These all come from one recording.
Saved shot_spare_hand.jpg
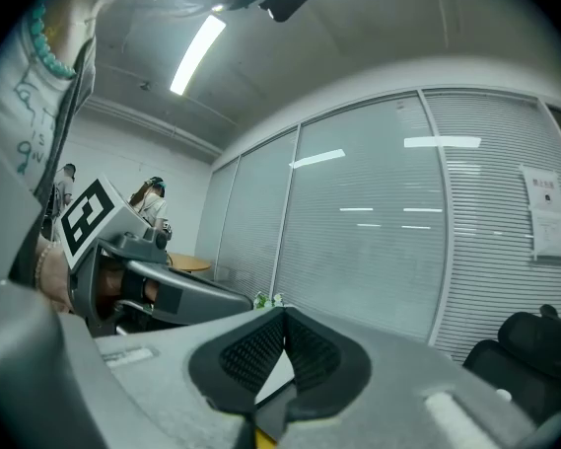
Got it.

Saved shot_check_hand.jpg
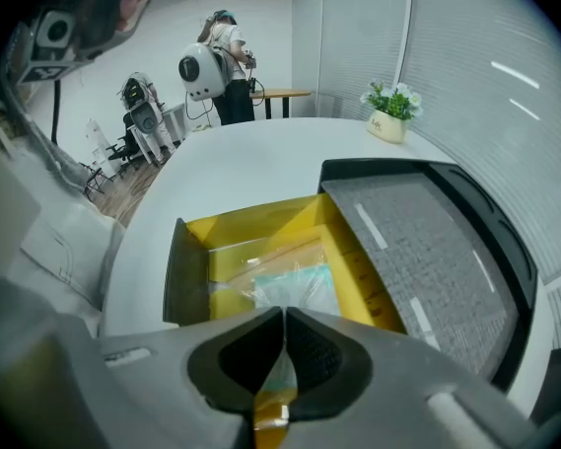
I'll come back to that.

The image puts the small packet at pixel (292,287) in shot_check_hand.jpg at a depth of 0.13 m.
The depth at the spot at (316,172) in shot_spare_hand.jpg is 1.19 m.
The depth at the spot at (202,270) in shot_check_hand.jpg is 0.13 m.
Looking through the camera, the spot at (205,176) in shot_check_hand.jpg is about 0.25 m away.
